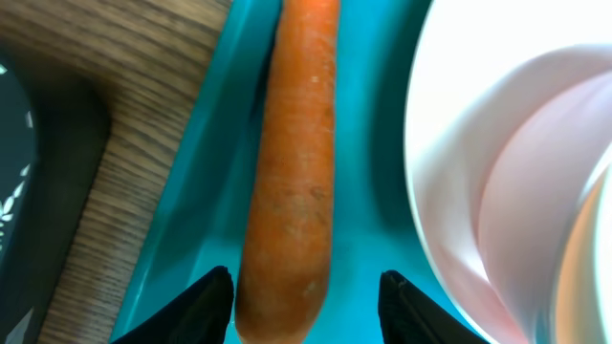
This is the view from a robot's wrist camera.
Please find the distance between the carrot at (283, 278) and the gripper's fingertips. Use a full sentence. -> The separation between the fingertips and the carrot at (283, 278) measures 1.7 centimetres.
